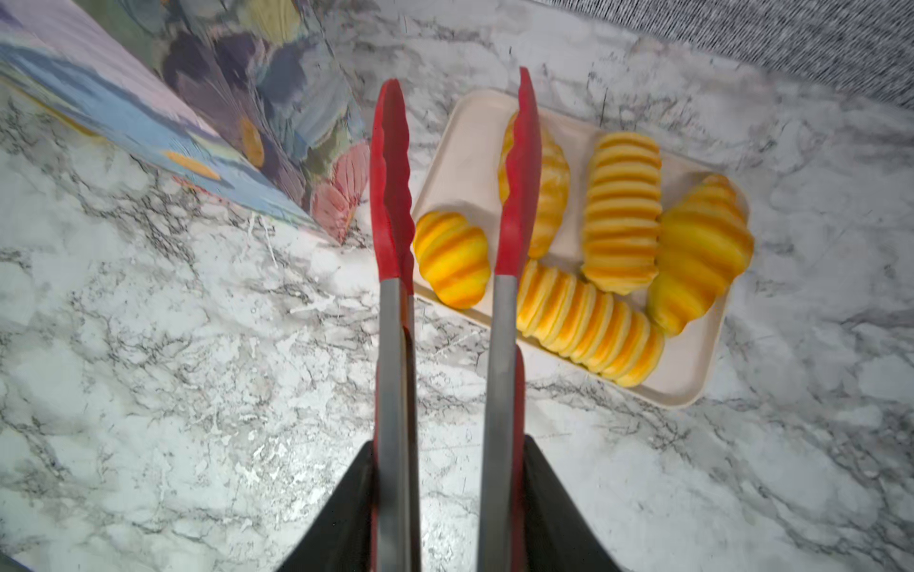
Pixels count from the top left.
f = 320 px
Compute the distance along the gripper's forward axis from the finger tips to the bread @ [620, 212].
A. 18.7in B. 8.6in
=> B.
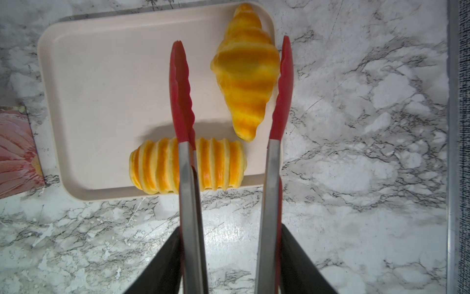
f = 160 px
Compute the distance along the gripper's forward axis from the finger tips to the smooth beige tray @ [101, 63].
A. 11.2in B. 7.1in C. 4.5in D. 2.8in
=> B.
